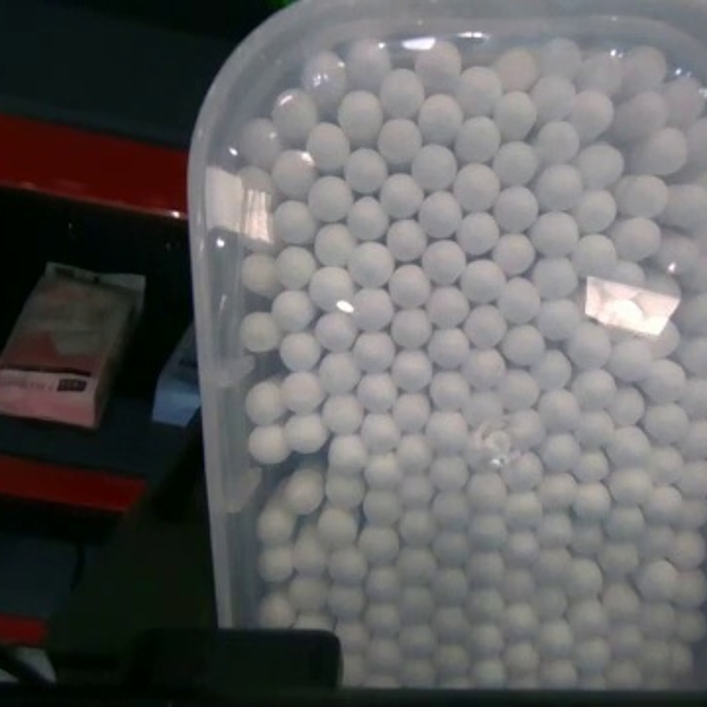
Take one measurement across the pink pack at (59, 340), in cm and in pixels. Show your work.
Actual span ≈ 12.4 cm
Endpoints: (16, 325), (119, 363)
Span in pixels = sqrt((119 - 16)^2 + (363 - 325)^2) = 110 px
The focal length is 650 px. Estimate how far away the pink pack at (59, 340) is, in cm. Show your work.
Distance from the camera = focal length * actual span / span in pixels = 650 * 12.4 / 110 = 73.3 cm
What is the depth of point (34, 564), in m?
0.921
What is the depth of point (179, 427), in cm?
70.6
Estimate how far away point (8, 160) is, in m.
0.351
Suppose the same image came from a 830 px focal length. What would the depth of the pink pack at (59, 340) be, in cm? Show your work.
Distance from the camera = focal length * actual span / span in pixels = 830 * 12.4 / 110 = 93.6 cm
